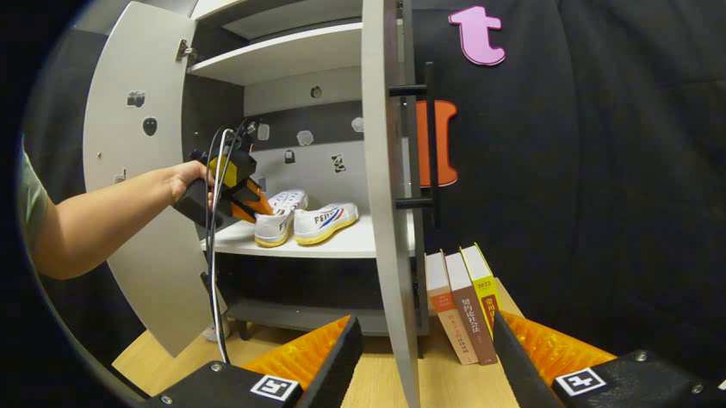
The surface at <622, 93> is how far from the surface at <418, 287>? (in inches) around 28.9 inches
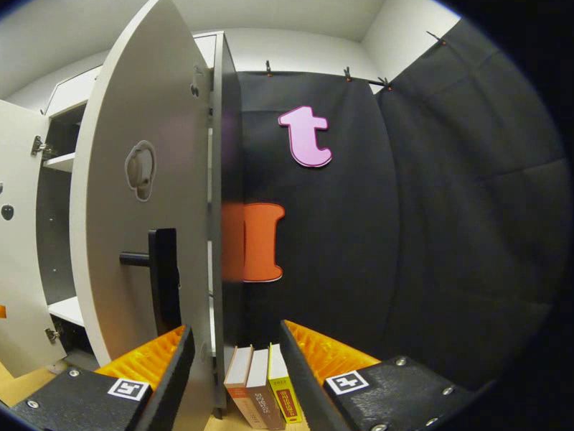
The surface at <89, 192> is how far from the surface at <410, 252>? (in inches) around 28.8 inches
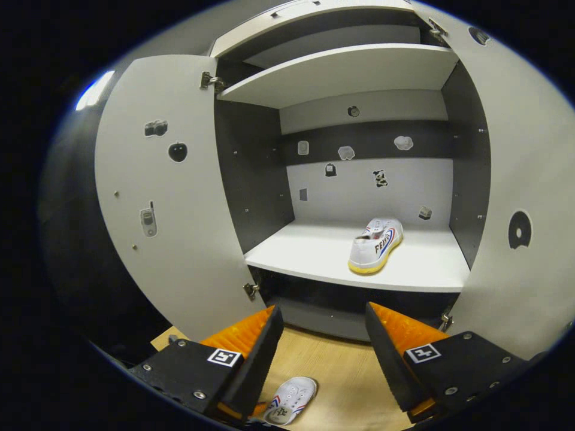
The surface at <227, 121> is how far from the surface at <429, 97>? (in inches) around 21.2 inches
